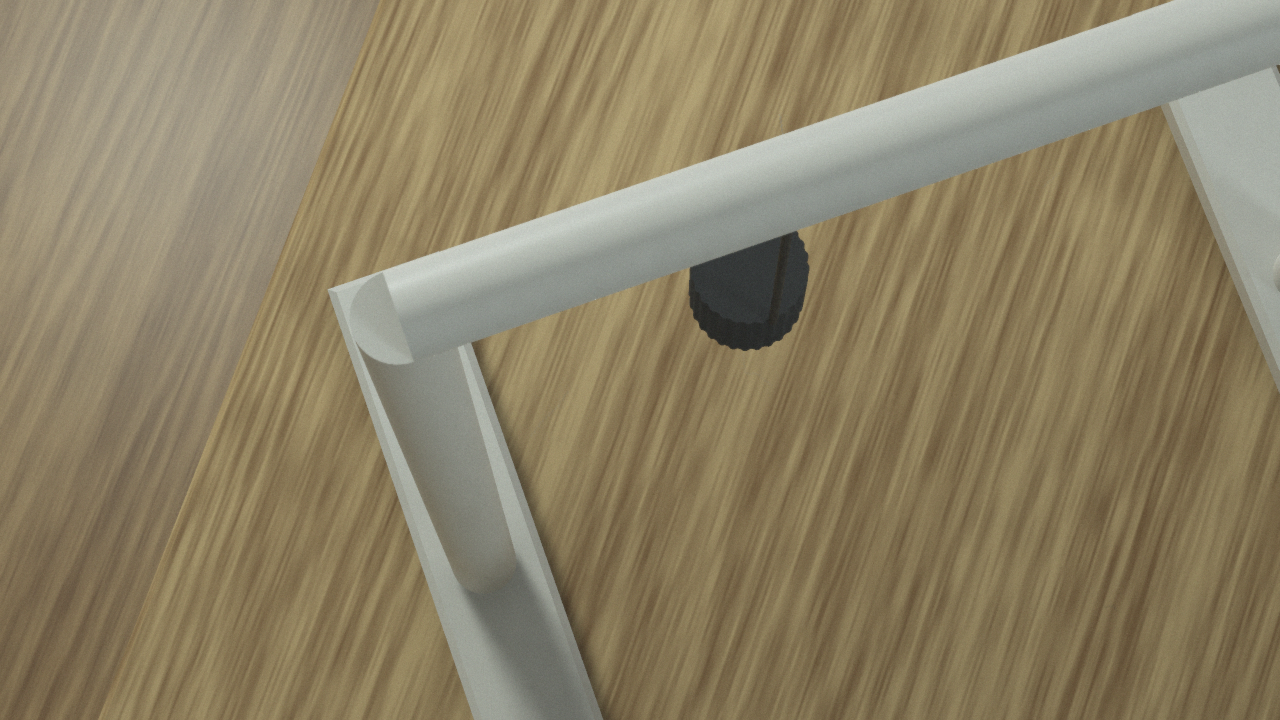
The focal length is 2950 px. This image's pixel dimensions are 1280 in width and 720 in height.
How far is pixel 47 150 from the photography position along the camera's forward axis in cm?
168.7

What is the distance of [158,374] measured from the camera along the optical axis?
5.435 ft

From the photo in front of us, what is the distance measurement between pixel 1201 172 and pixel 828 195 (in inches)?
11.56

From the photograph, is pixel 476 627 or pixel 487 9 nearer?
pixel 476 627

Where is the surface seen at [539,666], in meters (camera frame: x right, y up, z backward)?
(-0.025, -0.076, -0.727)

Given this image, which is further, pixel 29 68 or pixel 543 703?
pixel 29 68

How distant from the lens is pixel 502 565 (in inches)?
27.77

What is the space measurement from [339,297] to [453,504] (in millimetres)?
150

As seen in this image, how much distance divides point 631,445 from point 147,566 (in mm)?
925

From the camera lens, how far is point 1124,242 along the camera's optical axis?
0.763 m

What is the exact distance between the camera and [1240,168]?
0.755m

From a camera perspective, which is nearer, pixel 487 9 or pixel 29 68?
pixel 487 9

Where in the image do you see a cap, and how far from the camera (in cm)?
(747, 294), 58.8 cm

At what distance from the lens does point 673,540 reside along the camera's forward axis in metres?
0.746

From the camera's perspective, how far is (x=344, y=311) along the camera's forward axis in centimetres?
74.8

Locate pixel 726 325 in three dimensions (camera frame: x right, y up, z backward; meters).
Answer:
(0.017, 0.007, -0.593)

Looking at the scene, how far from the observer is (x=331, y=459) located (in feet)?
2.465

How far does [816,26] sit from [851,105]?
2.4 cm
